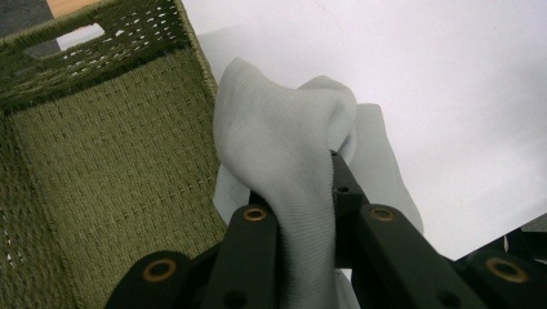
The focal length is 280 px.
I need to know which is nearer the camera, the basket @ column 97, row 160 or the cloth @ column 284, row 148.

the cloth

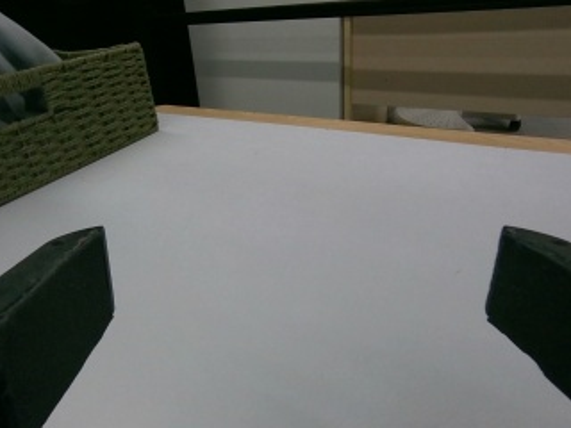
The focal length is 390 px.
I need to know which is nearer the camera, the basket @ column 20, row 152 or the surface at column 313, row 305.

the surface at column 313, row 305

